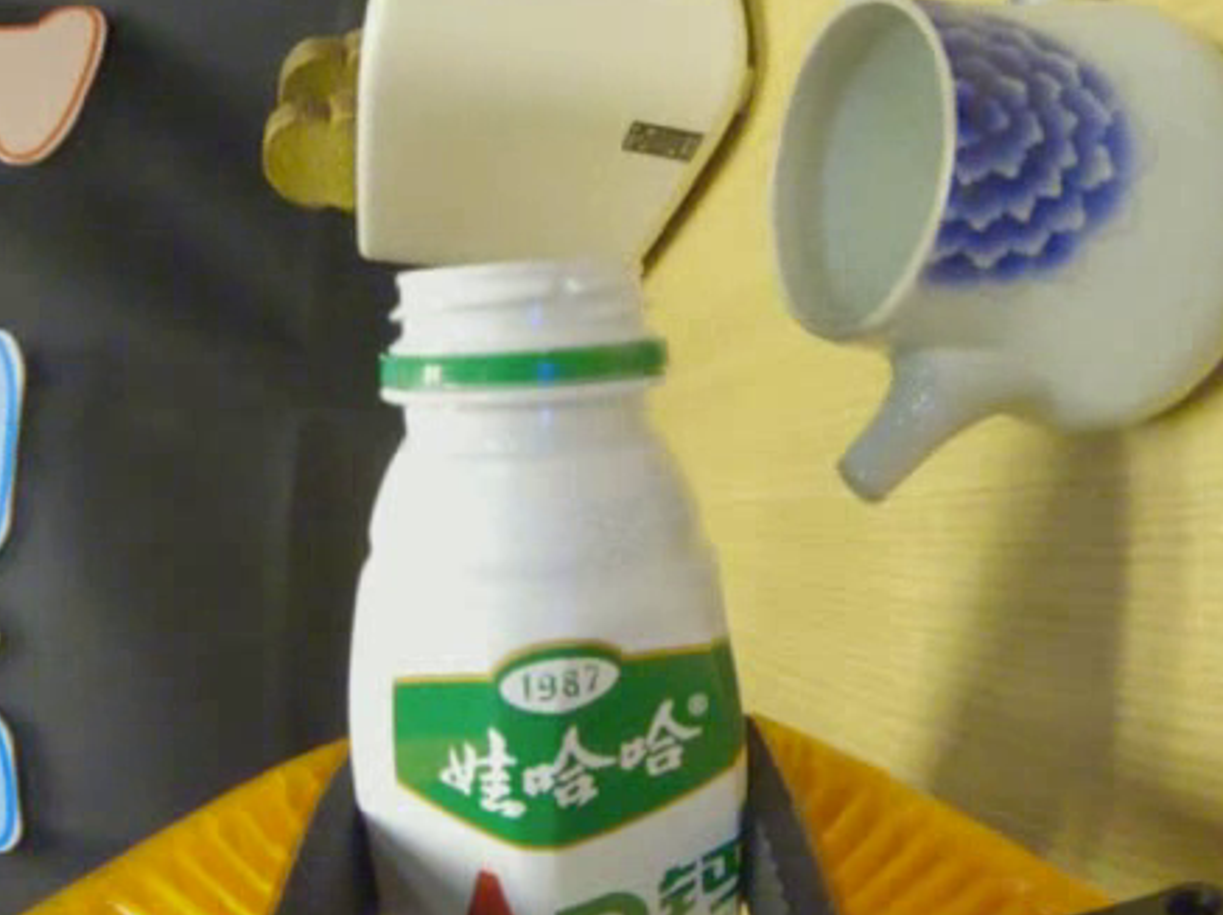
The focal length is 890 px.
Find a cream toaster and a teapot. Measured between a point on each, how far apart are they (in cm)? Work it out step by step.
Cream toaster: at (544, 79), depth ≈ 34.9 cm
Teapot: at (1064, 233), depth ≈ 10.3 cm
Offset in the image plane ≈ 12.7 cm
Depth offset = 34.9 - 10.3 = 24.6 cm
Distance = √(offset in the image plane² + depth offset²) = √(12.7² + 24.6²) = 27.7 cm
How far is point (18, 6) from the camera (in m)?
0.582
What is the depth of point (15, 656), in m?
0.461
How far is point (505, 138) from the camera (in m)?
0.383
